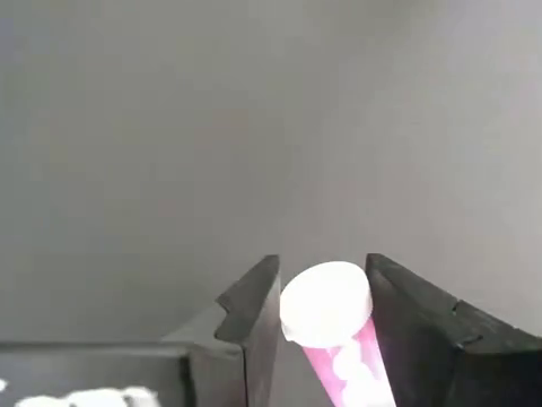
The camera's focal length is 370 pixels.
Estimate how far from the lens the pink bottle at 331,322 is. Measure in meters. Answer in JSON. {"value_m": 0.093}
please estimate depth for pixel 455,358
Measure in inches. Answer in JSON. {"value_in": 2.2}
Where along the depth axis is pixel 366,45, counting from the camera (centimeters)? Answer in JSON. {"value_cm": 24.6}
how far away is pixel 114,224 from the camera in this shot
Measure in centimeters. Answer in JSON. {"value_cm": 18.4}
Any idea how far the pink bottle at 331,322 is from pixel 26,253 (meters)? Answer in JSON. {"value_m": 0.150}
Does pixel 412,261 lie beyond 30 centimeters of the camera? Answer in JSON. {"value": false}
